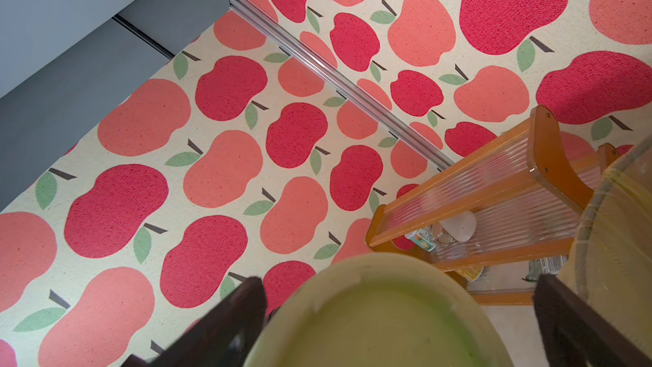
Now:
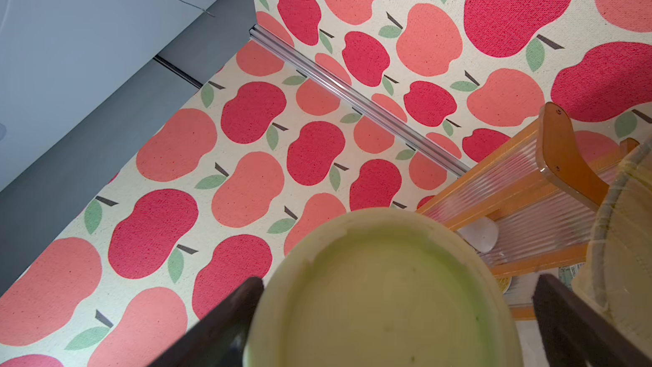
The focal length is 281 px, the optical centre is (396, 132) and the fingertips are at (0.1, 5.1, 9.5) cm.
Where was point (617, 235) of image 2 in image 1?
[598, 236]
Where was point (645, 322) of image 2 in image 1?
[619, 316]
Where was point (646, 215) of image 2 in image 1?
[625, 219]
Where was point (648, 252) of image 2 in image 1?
[624, 253]
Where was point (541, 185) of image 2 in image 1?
[528, 185]
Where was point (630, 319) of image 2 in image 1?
[607, 313]
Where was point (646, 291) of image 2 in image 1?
[621, 288]
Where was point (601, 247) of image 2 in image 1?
[584, 247]
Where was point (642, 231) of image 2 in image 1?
[620, 233]
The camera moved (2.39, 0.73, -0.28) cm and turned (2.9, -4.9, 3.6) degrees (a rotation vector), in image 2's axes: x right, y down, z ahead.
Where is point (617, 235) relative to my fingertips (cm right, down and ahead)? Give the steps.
Match in image 1: (598, 236)
Lens distortion: small
With the camera's turn undone = (598, 236) rotated by (-2.9, 4.9, -3.6) degrees = (649, 246)
Shift in x = 649 - 617 = 32 px
Pixels from centre = 649 - 396 = 253 px
Depth = (focal length * move right - pixels from centre * move ahead) / shift = (281 * 2.39 - 253 * (-0.28)) / 32 = (671.59 - (-70.84)) / 32 = 742.43 / 32 = 23.2 cm
Right of the camera ~ 18.3 cm
Down from the camera ~ 7.9 cm
From the fingertips = (right, down, depth) - fingertips = (18.3, 7.9, 23.2) - (0.1, 5.1, 9.5) = (18.2, 2.8, 13.7) cm
Between the fingers? no
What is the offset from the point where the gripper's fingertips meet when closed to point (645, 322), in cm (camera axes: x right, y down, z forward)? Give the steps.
Match in image 1: (619, 316)
Lens distortion: small
With the camera's turn undone = (619, 316) rotated by (-2.9, 4.9, -3.6) degrees = (684, 336)
Shift in x = 684 - 645 = 39 px
Pixels from centre = 684 - 396 = 288 px
Depth = (focal length * move right - pixels from centre * move ahead) / shift = (281 * 2.39 - 288 * (-0.28)) / 39 = (671.59 - (-80.64)) / 39 = 752.23 / 39 = 19.3 cm
Right of the camera ~ 17.1 cm
Down from the camera ~ 12.2 cm
From the fingertips = (right, down, depth) - fingertips = (17.1, 12.2, 19.3) - (0.1, 5.1, 9.5) = (17.0, 7.1, 9.8) cm
Between the fingers? no
